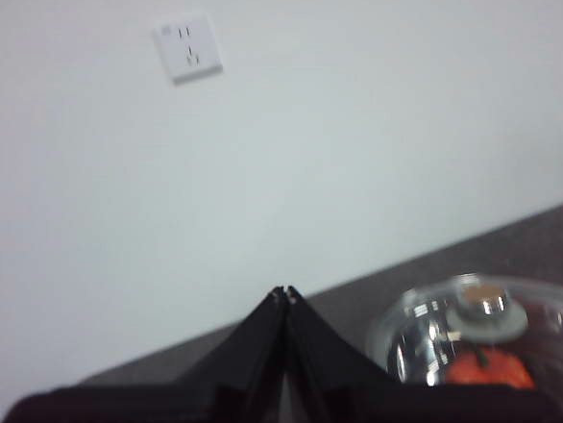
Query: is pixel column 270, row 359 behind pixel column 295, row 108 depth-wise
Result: No
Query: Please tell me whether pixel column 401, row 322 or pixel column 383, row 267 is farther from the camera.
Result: Pixel column 383, row 267 is more distant.
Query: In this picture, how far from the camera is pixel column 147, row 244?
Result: Maybe 79.4 cm.
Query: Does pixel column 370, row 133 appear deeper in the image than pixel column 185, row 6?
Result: Yes
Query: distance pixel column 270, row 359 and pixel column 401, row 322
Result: Estimated: 45.7 cm.
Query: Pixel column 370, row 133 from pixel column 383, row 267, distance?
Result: Estimated: 29.5 cm.
